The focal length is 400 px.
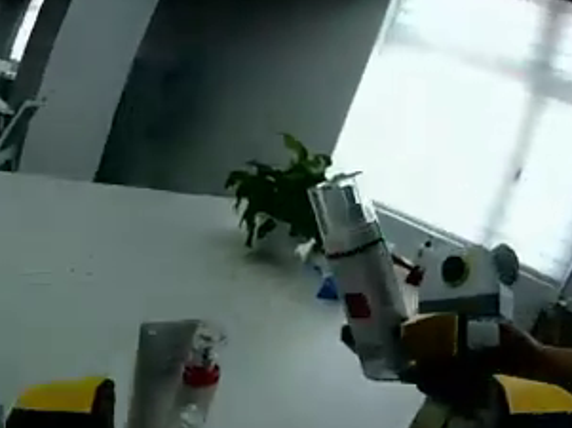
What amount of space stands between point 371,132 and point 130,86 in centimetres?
275.4

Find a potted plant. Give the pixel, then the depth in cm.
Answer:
[287, 194], 115.3 cm

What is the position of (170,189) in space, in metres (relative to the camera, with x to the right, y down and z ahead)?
(-1.067, -0.222, 3.590)

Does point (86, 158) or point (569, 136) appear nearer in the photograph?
point (569, 136)

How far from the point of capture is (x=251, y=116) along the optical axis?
3179 millimetres

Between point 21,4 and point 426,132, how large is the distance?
6068mm

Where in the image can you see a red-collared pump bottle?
(196, 371)

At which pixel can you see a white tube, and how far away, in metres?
(156, 389), 0.303 metres

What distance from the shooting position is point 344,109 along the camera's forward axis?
109.29 inches

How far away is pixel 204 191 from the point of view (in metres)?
3.383

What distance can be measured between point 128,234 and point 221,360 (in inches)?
19.18

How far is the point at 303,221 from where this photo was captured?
1145mm

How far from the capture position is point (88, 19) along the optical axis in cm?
246.0

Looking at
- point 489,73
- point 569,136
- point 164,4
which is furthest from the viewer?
point 164,4

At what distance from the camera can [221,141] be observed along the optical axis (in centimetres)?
331.8

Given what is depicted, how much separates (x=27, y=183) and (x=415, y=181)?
2.229 m

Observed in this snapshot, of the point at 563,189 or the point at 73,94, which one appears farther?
the point at 73,94

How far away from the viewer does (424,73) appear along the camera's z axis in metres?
2.516

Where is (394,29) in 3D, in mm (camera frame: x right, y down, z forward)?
(782, -1341, 2637)

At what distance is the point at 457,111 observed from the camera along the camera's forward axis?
2.400 metres
